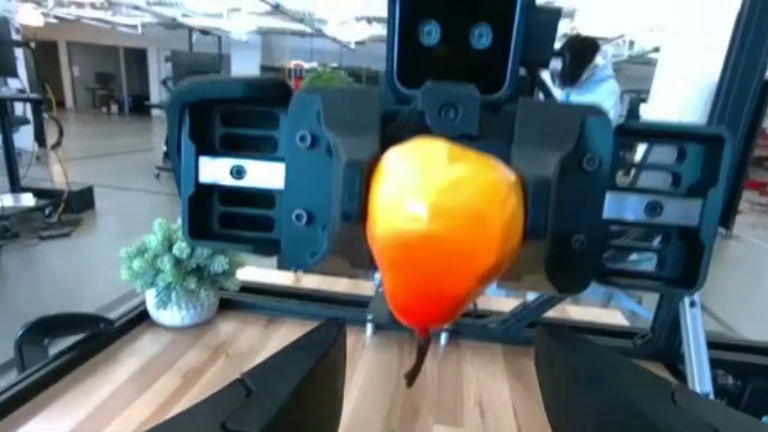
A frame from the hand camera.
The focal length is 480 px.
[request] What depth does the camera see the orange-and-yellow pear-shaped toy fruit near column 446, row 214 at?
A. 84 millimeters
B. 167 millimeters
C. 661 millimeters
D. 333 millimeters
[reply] A
